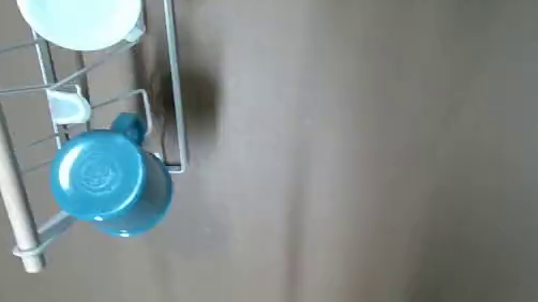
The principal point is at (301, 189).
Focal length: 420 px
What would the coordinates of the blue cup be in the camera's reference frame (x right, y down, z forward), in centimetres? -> -13.1, -0.4, 28.4
